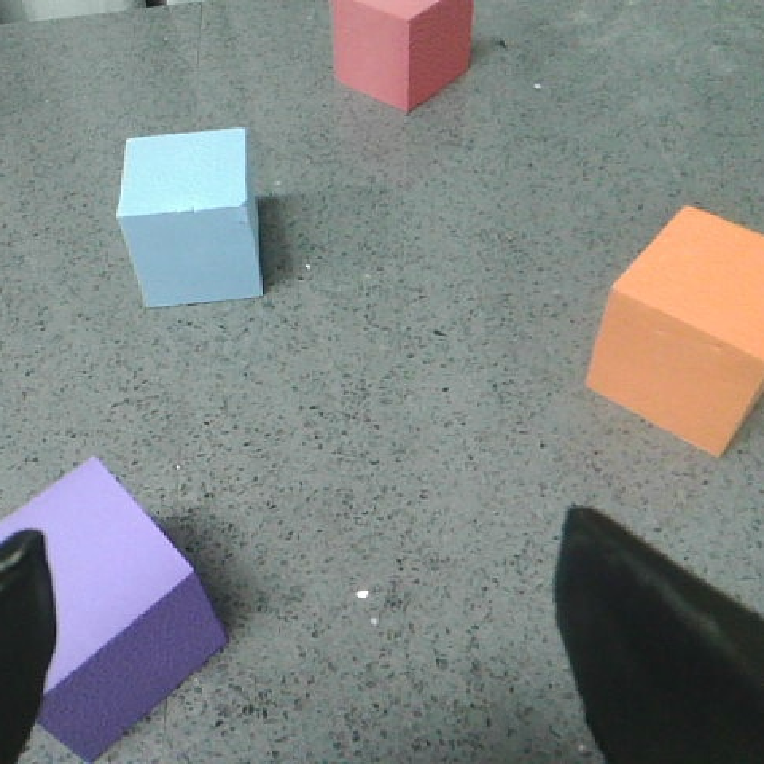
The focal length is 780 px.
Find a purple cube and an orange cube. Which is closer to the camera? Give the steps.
Purple cube: at (137, 621), depth ≈ 23.6 cm
Orange cube: at (704, 317), depth ≈ 28.4 cm
Compare the depths: 23.6 < 28.4
Closer: purple cube
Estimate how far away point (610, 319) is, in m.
0.308
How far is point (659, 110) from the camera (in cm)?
46.3
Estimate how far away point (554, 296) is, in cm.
38.0
